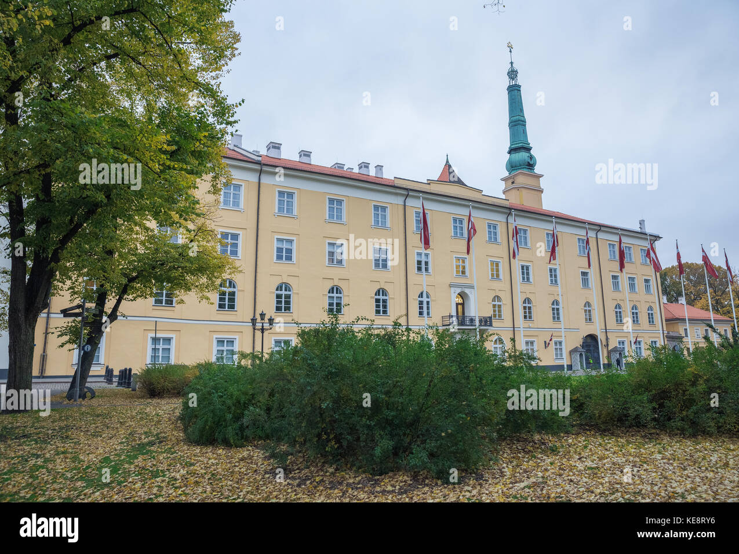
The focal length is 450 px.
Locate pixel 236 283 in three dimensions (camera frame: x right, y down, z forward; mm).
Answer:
(-8493, 388, 28445)

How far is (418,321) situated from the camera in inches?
1354

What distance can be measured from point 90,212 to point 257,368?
542cm

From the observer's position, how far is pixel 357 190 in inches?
1322

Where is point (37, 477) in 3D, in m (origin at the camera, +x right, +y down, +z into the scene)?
(-5.06, 3.06, 6.79)

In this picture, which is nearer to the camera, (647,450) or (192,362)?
(647,450)

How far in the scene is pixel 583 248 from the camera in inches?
1765

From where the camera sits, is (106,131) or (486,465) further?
(106,131)

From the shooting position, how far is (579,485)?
5724mm

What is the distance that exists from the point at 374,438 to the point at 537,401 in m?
3.63

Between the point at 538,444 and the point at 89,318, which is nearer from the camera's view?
the point at 538,444

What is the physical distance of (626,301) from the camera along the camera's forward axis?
4509 cm

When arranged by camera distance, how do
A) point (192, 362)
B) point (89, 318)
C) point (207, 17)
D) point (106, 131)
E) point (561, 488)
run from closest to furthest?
1. point (561, 488)
2. point (106, 131)
3. point (207, 17)
4. point (89, 318)
5. point (192, 362)

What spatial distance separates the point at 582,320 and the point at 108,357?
128ft

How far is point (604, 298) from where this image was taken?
44.3 m

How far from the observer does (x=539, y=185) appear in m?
50.2

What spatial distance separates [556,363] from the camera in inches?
1567

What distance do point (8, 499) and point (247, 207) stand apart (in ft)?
81.7

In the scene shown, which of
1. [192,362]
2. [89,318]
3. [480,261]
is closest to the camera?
[89,318]

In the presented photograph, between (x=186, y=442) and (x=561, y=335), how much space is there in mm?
38591

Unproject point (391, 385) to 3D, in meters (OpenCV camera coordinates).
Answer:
(0.31, 1.53, 6.32)

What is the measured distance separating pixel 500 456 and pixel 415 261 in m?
28.0

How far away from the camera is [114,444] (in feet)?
29.0
